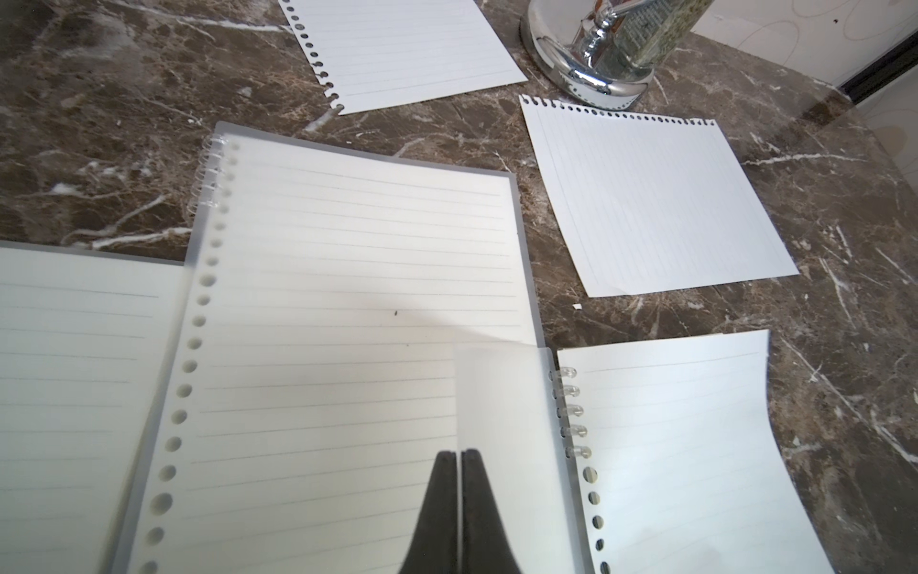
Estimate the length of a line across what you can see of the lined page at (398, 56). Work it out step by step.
Real span ≈ 17.6 cm
Endpoints: (306, 56), (510, 56)
Apparent span = 510 − 306 = 204 px
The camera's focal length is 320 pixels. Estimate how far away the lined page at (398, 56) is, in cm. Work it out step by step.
Distance = focal length × real span ÷ apparent span = 320 × 17.6 ÷ 204 = 27.6 cm
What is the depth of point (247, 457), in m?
0.135
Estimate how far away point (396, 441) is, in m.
0.153
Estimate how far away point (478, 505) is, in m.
0.072
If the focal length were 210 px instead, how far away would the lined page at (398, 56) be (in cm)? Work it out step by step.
Distance = focal length × real span ÷ apparent span = 210 × 17.6 ÷ 204 = 18.1 cm
